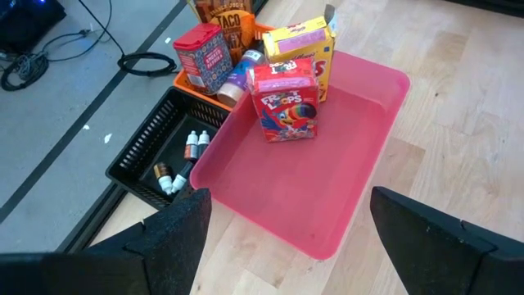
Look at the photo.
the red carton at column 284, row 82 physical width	7 centimeters
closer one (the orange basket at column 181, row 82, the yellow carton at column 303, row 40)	the yellow carton
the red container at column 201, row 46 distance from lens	35 centimeters
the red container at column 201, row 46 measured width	7 centimeters
